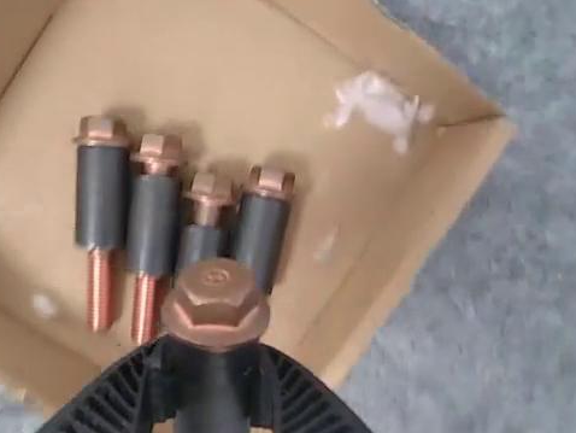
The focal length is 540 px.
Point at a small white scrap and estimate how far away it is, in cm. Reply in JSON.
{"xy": [369, 94], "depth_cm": 20.1}
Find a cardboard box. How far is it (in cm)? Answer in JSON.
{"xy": [231, 64], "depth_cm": 20.9}
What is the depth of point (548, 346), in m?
0.217
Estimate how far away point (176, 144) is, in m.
0.199
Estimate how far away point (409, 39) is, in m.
0.173
